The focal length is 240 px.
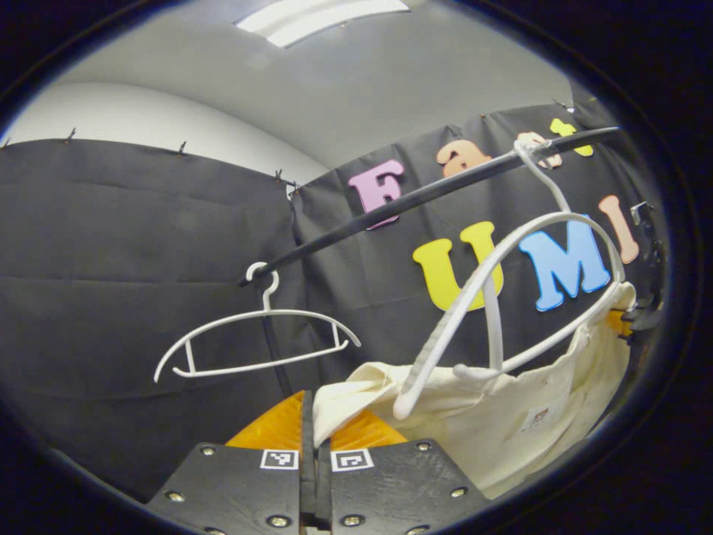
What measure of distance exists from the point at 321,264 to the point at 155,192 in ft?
2.689

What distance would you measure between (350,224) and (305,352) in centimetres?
74.8

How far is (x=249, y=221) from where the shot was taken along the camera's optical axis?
3.297 ft

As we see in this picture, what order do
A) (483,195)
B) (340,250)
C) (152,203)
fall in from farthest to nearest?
(340,250), (483,195), (152,203)

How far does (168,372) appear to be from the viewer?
1.571 feet

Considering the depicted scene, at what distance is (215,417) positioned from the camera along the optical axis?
1.697 feet

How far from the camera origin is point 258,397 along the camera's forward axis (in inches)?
26.05

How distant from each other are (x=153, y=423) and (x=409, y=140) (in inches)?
66.55

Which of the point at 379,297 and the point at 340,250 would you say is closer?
the point at 379,297

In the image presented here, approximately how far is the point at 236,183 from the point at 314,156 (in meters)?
1.913

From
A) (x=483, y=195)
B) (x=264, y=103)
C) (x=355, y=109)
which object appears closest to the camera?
(x=483, y=195)

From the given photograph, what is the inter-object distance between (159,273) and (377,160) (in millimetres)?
1136

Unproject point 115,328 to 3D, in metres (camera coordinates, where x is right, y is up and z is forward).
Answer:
(-0.665, -0.202, 0.386)

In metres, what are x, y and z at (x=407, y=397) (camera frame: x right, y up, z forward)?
(0.029, -0.073, 0.102)

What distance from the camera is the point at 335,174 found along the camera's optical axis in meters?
1.241

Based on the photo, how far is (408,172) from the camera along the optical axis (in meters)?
1.020

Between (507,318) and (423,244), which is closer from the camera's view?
(507,318)

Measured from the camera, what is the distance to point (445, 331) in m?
0.113

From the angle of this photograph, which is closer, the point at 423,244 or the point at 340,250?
the point at 423,244

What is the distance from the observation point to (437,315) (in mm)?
785

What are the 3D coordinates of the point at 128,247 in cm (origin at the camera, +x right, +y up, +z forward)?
(-72.4, 8.2, 49.8)

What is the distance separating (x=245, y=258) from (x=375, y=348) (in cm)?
65.9

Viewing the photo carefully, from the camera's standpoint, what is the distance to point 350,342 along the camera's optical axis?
89.8 cm
